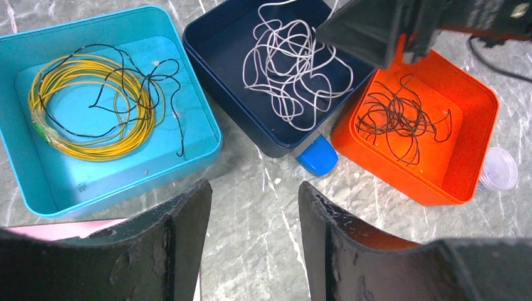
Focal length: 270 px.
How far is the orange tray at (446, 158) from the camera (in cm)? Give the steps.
Physical size ≈ 19.3 cm
Edges: (389, 183), (461, 70)
Size in pixels = sqrt((461 - 389)^2 + (183 - 70)^2) = 134 px
Distance = focal length * physical size / size in pixels = 270 * 19.3 / 134 = 38.9 cm
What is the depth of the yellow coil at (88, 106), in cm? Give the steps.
Physical size ≈ 13.7 cm
Edges: (35, 77), (147, 139)
Size in pixels = sqrt((147 - 35)^2 + (139 - 77)^2) = 128 px
Distance = focal length * physical size / size in pixels = 270 * 13.7 / 128 = 28.9 cm
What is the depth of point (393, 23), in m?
0.198
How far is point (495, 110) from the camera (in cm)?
37.8
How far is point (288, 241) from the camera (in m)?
0.330
